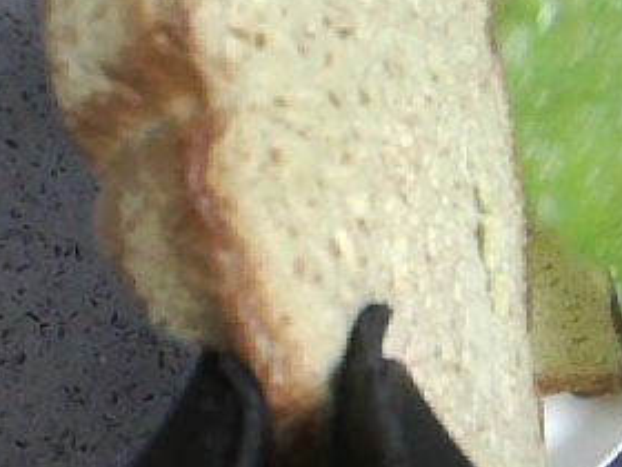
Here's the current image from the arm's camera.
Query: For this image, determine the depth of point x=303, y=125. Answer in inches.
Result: It's 4.7 inches away.
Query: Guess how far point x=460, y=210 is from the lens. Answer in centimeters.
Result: That's 15.5 centimeters.
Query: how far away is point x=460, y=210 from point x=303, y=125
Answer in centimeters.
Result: I'd say 4.2 centimeters.
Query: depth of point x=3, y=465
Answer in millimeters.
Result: That's 246 millimeters.
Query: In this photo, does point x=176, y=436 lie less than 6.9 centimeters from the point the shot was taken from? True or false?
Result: False.
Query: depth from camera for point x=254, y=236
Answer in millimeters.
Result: 110 millimeters.
